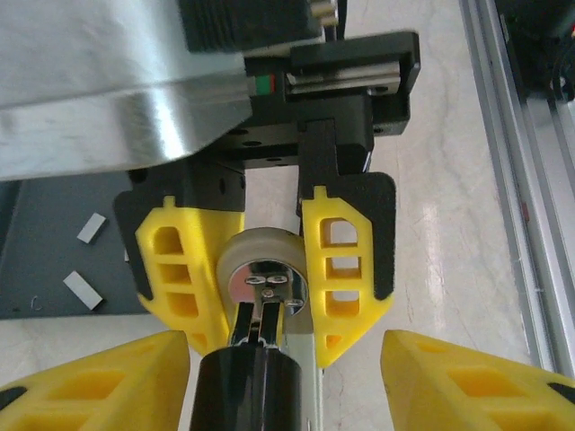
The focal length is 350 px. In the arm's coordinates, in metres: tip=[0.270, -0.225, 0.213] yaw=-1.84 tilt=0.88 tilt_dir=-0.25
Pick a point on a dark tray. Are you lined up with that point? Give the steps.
Dark tray: at (45, 260)
Spot straight below the gripper: (285, 350)
Gap right in the picture ≈ -0.210 m
Gap up in the picture ≈ 0.085 m
Picture right, in the arm's axes = (cos(yaw), sin(yaw)) = (cos(-1.84), sin(-1.84)) = (-0.266, -0.964)
Picture up, in the arm's axes = (-sin(yaw), cos(yaw)) = (0.964, -0.266)
Move = gap right × picture right + gap up × picture up = -0.210 × (-0.266, -0.964) + 0.085 × (0.964, -0.266) = (0.138, 0.180) m
Target = tip + move = (0.270, -0.225) + (0.138, 0.180) = (0.408, -0.045) m
Distance to move = √(0.138² + 0.180²) = 0.227 m
Lined up (within 0.02 m)? 0.227 ≥ 0.02, so no
